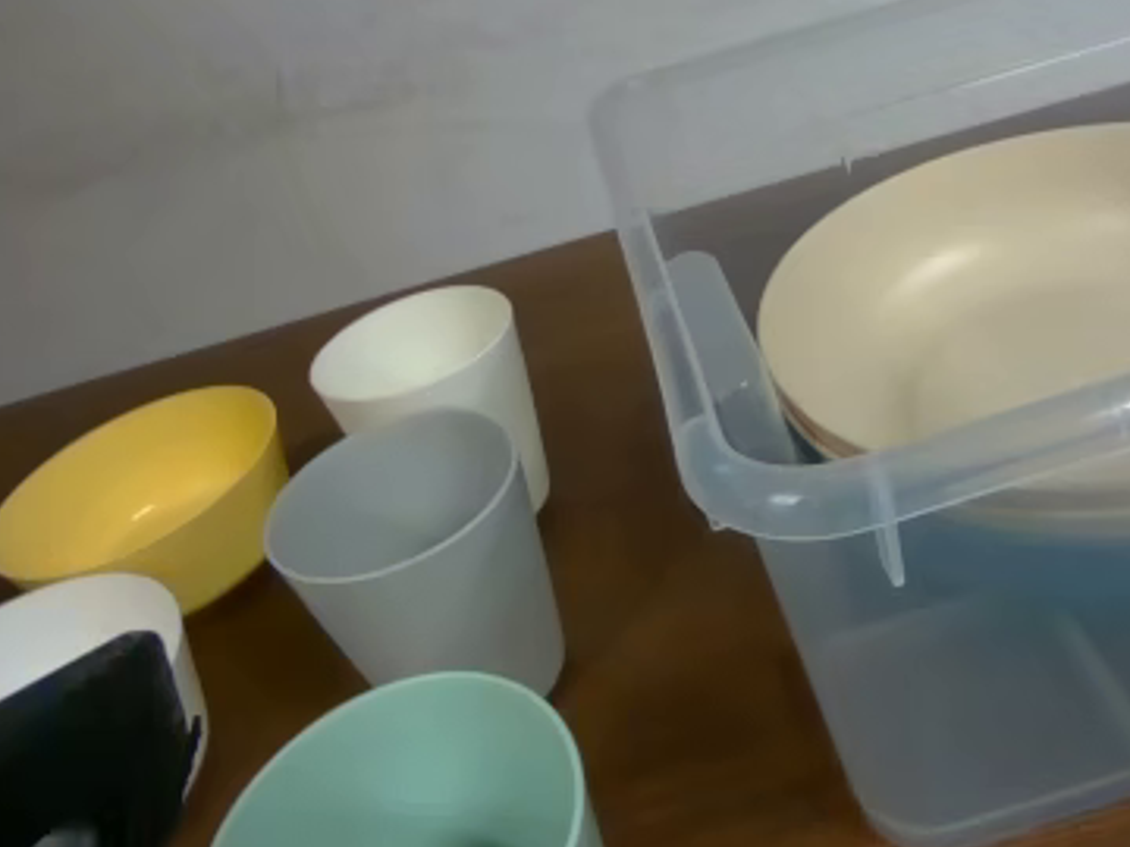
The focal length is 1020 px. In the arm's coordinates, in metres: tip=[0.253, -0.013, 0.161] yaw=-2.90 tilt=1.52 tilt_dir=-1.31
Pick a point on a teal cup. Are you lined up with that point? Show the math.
Teal cup: at (422, 792)
Where the gripper would land if lowered straight down: below the picture
Error right in the picture ≈ -0.090 m
Error up in the picture ≈ 0.084 m
Picture right, in the arm's axes = (cos(yaw), sin(yaw)) = (cos(-2.90), sin(-2.90)) = (-0.971, -0.239)
Picture up, in the arm's axes = (-sin(yaw), cos(yaw)) = (0.239, -0.971)
Move = error right × picture right + error up × picture up = -0.090 × (-0.971, -0.239) + 0.084 × (0.239, -0.971) = (0.107, -0.060) m
Target = tip + move = (0.253, -0.013) + (0.107, -0.060) = (0.360, -0.073) m
Length of the move = √(0.107² + (-0.060)²) = 0.123 m
Lined up (within 0.02 m)? 0.123 ≥ 0.02, so no
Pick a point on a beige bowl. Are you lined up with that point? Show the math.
Beige bowl: at (1071, 255)
Where the gripper would land if lowered straight down: below the picture
Error right in the picture ≈ 0.123 m
Error up in the picture ≈ 0.292 m
Picture right, in the arm's axes = (cos(yaw), sin(yaw)) = (cos(-2.90), sin(-2.90)) = (-0.971, -0.239)
Picture up, in the arm's axes = (-sin(yaw), cos(yaw)) = (0.239, -0.971)
Move = error right × picture right + error up × picture up = 0.123 × (-0.971, -0.239) + 0.292 × (0.239, -0.971) = (-0.050, -0.313) m
Target = tip + move = (0.253, -0.013) + (-0.050, -0.313) = (0.203, -0.326) m
Length of the move = √((-0.050)² + (-0.313)²) = 0.317 m
Lined up (within 0.02 m)? 0.317 ≥ 0.02, so no
